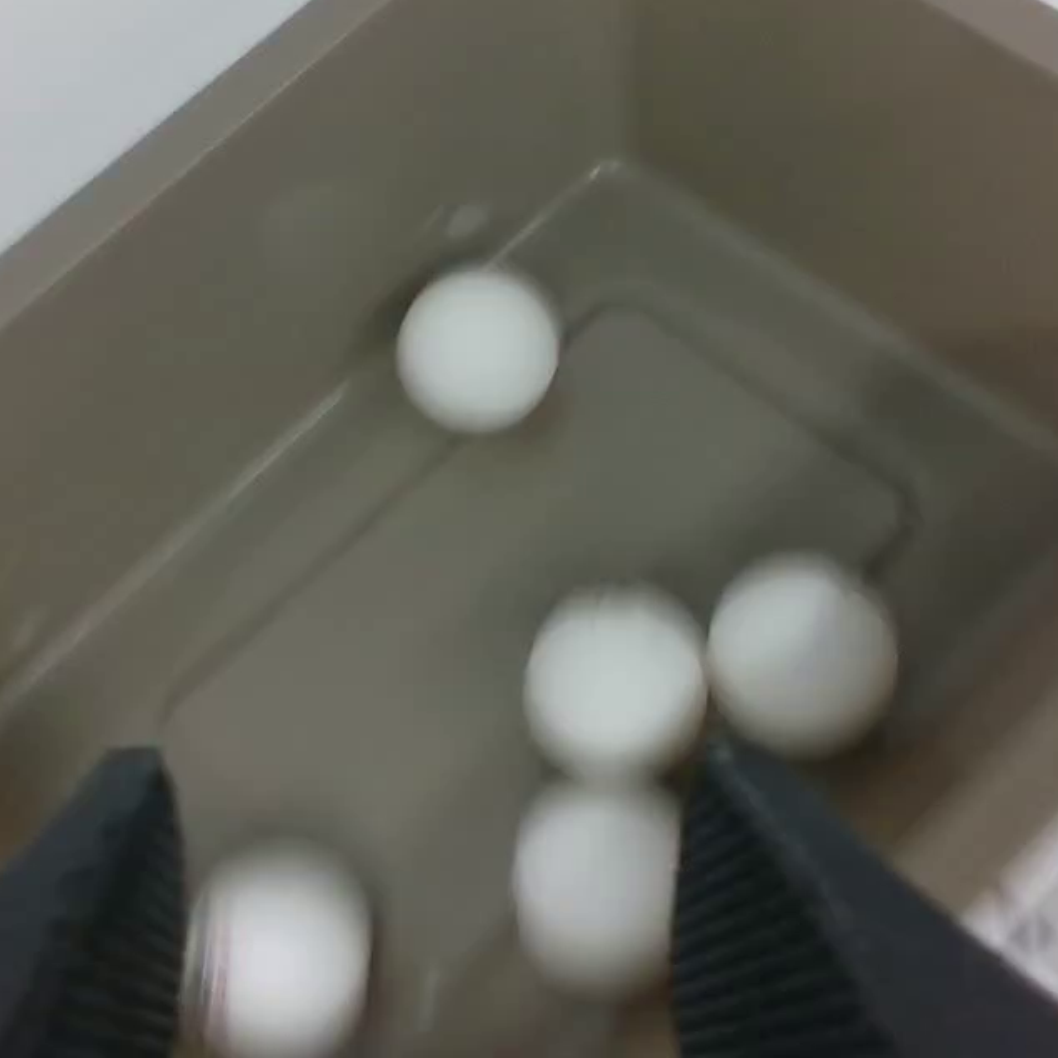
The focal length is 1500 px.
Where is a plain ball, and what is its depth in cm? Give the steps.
Pixel: (805, 638)
Opposite edges: (803, 555), (803, 758)
Span in pixels = 758 - 555 = 203 px
True span ≈ 4.3 cm
Distance from the camera = focal length · true span / span in pixels = 1500 · 4.3 / 203 = 31.8 cm
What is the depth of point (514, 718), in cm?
35.1
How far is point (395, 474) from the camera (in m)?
0.384
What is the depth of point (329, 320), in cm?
37.3
